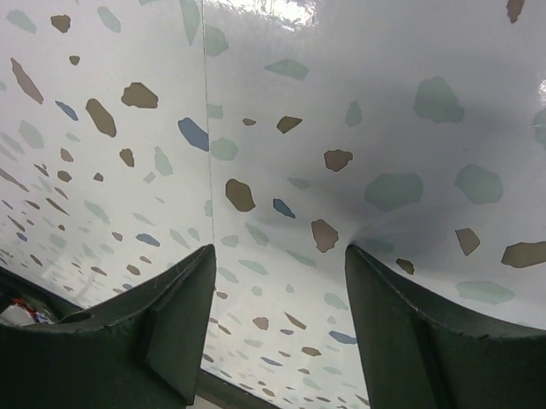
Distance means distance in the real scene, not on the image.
[INFO] Distance (point (168, 390), point (180, 278)): 29 mm
[INFO] point (282, 57) distance from viewpoint: 102 mm
[INFO] point (168, 390) observed depth: 87 mm
